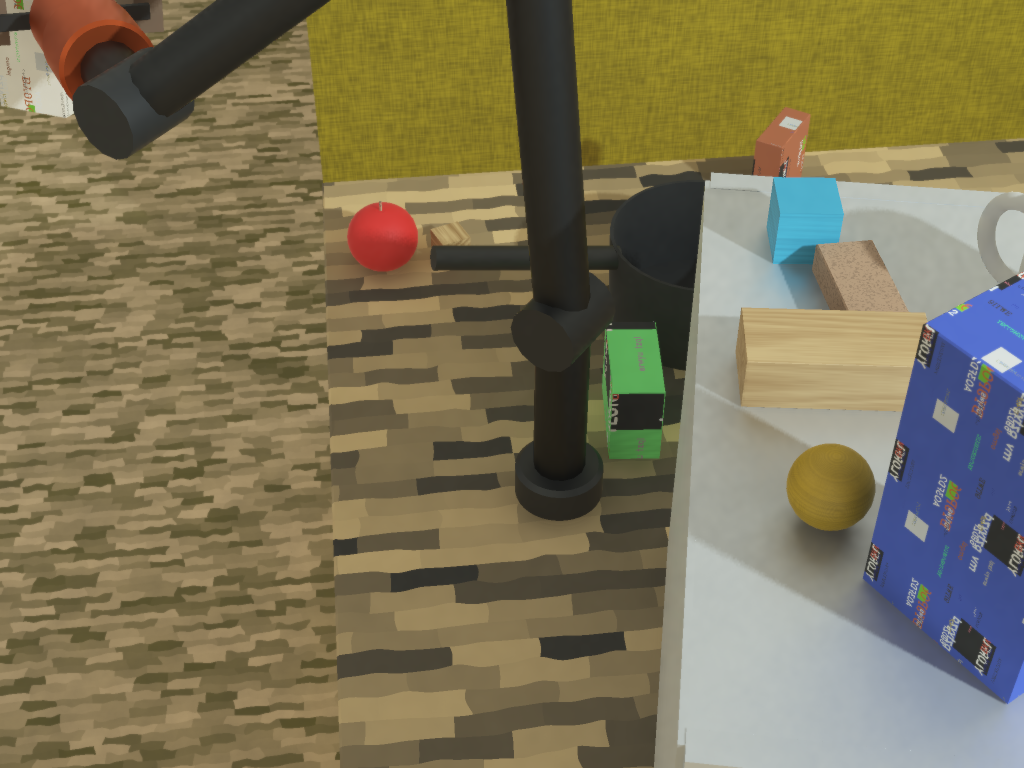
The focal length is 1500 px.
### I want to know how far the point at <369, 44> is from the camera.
~1808 mm

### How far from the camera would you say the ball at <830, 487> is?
~717 mm

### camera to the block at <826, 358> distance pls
~793 mm

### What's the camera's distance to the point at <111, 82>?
~994 mm

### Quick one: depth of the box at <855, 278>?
~862 mm

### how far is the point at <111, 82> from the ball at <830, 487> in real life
~559 mm

